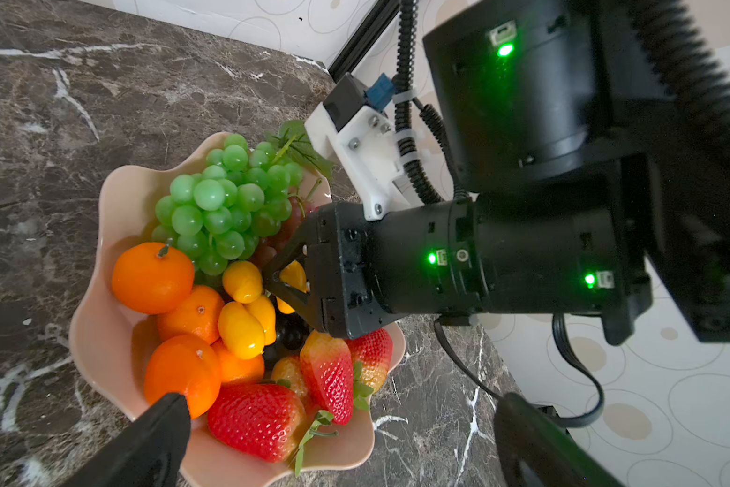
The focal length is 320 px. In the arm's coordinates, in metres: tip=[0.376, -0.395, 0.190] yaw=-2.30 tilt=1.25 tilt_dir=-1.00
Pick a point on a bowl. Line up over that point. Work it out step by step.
Bowl: pixel (115, 338)
Going straight down, the gripper lands at: (200, 457)
Offset right in the picture ~ -0.058 m
Offset up in the picture ~ 0.048 m
Picture right, in the arm's axes = (cos(yaw), sin(yaw)) = (cos(-2.30), sin(-2.30)) = (-0.666, -0.746)
Picture up, in the arm's axes = (-sin(yaw), cos(yaw)) = (0.746, -0.666)
Move = offset right * picture right + offset up * picture up = -0.058 * (-0.666, -0.746) + 0.048 * (0.746, -0.666) = (0.074, 0.011) m
Goal = tip + move = (0.376, -0.395) + (0.074, 0.011) = (0.450, -0.384) m
Length of the move = sqrt(0.074**2 + 0.011**2) = 0.075 m
Lined up to begin with (within 0.02 m)? 0.075 >= 0.02, so no
